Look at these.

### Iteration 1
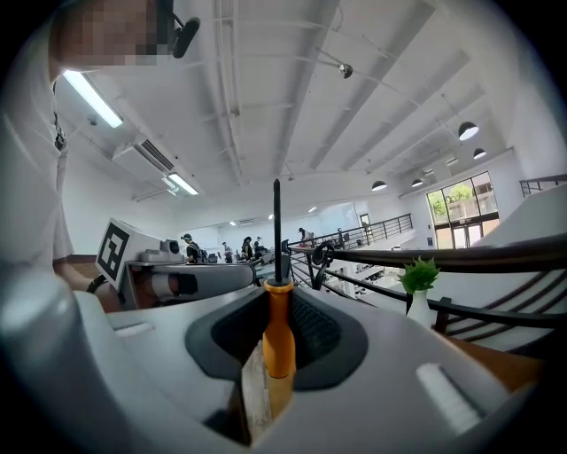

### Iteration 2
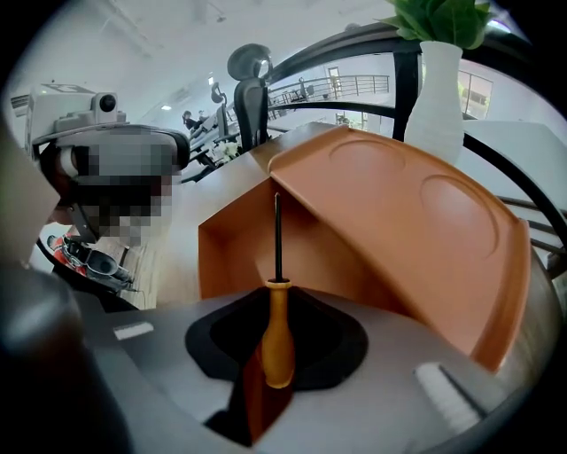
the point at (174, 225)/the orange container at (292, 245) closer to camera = The orange container at (292, 245).
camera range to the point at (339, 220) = 0.09 metres.
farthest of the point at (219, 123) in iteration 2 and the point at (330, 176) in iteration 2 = The point at (219, 123) in iteration 2.
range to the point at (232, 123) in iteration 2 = 1.36 metres.
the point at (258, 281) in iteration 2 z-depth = 0.14 metres.
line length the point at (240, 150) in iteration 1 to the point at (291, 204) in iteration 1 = 2.55 metres.
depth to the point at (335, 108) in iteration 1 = 2.37 metres.
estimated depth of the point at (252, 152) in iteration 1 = 3.36 metres.
